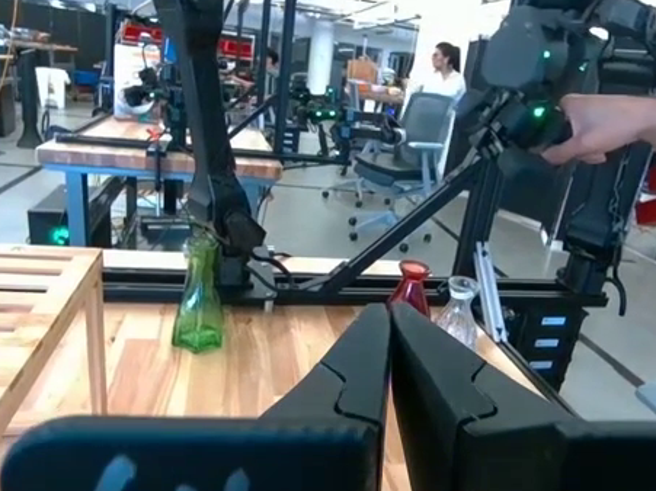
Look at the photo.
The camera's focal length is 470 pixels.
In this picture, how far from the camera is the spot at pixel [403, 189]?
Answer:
Around 353.4 cm.
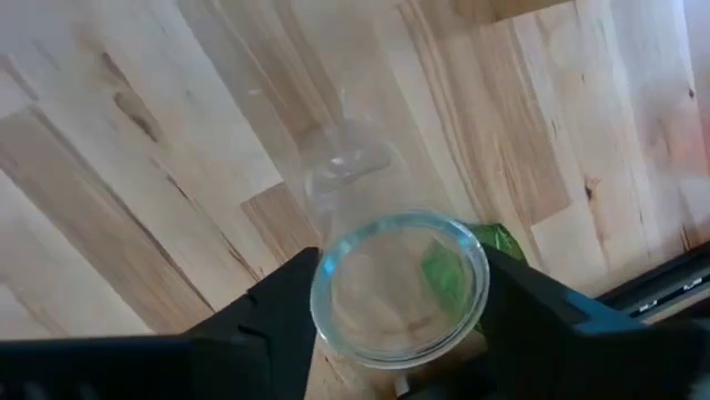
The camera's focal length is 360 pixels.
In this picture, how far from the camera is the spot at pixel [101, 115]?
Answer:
Around 19.8 cm.
